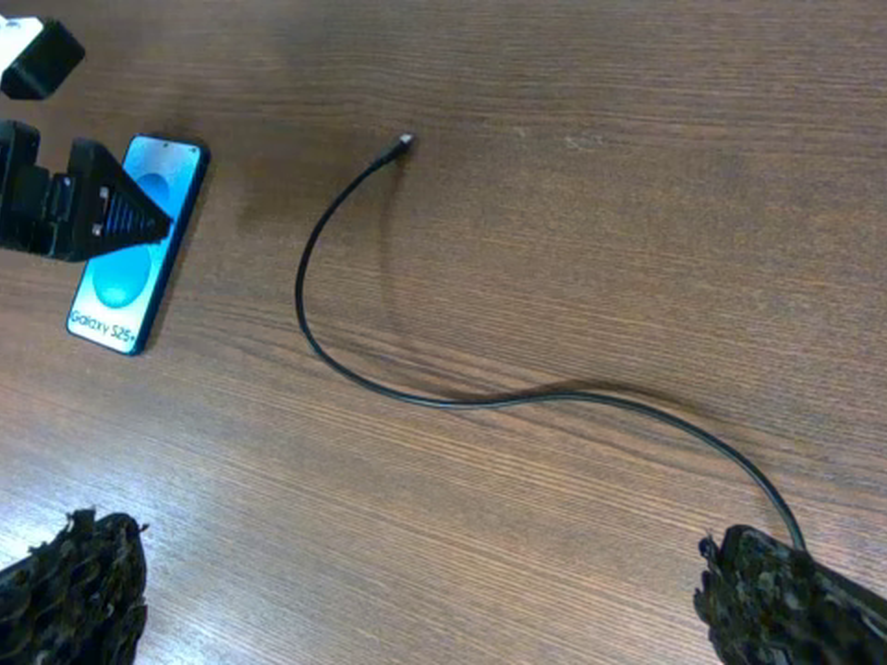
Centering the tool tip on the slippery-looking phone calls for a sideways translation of 22.5 cm to the left.
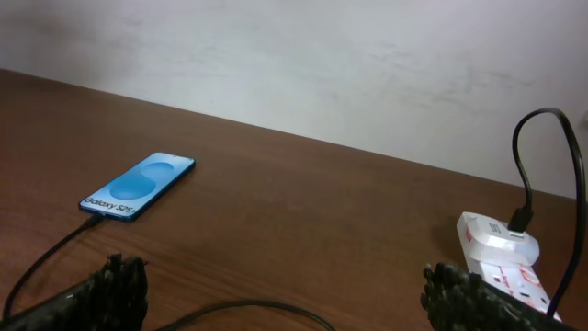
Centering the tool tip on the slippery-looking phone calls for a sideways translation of 21.4 cm to the left.
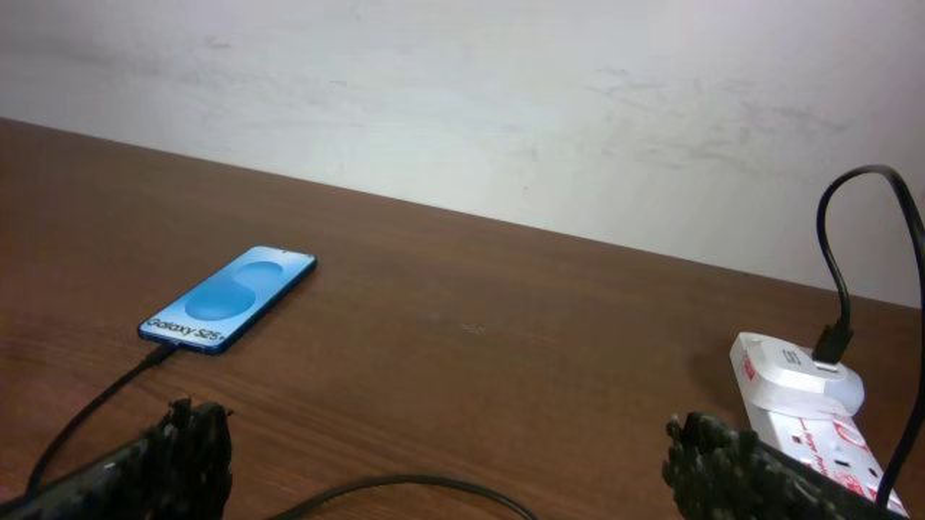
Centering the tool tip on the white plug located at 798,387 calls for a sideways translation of 23.0 cm to the right.
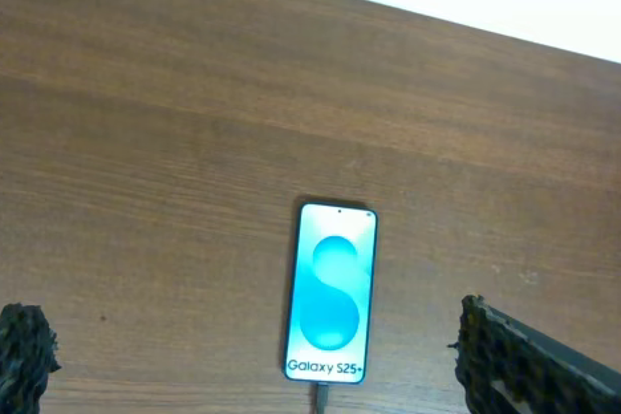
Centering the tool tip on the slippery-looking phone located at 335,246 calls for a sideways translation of 7.0 cm to the right.
